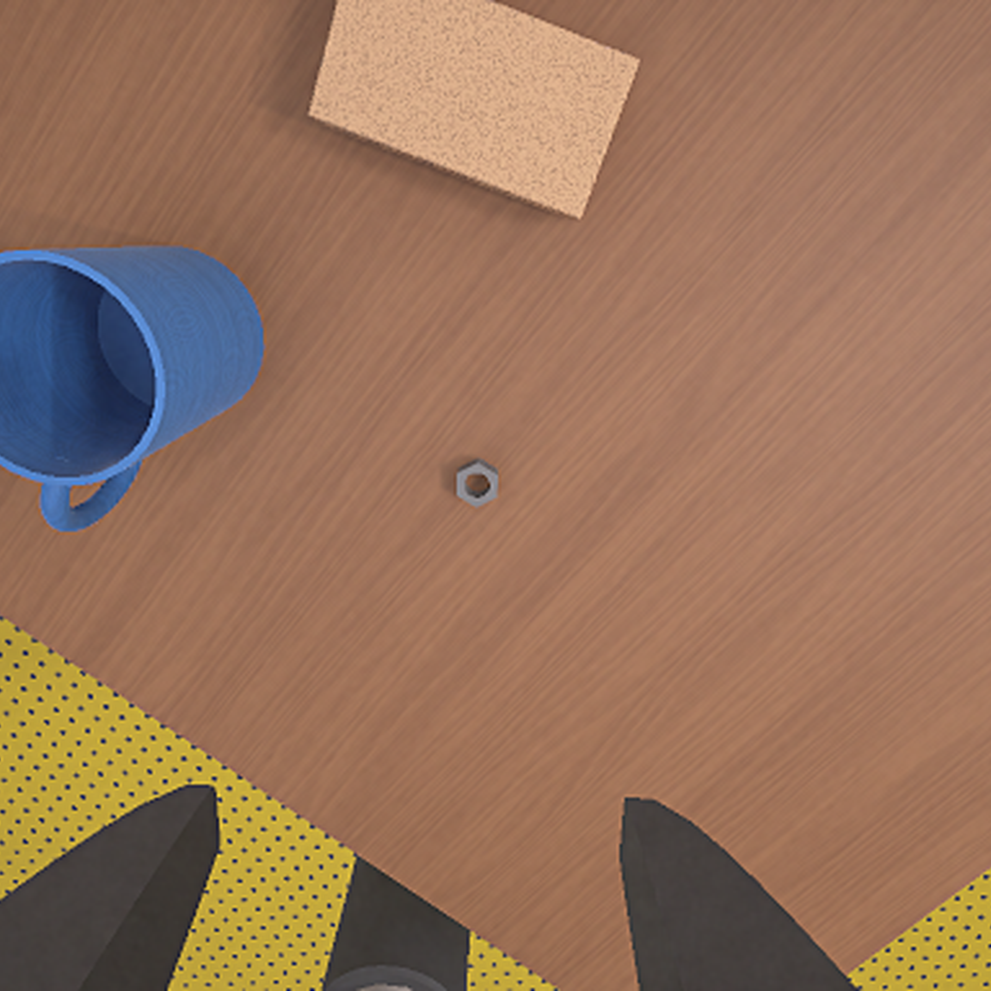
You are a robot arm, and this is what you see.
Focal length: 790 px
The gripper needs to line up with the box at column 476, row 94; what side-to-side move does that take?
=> 0.4 cm right
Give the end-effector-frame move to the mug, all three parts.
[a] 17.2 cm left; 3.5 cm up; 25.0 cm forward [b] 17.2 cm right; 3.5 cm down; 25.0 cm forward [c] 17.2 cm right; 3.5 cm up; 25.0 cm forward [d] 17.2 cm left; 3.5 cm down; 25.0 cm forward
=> a
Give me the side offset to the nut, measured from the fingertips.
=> 0.4 cm right
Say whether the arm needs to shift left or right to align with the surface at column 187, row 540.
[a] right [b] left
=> b
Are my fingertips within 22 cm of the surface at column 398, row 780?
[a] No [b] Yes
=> a
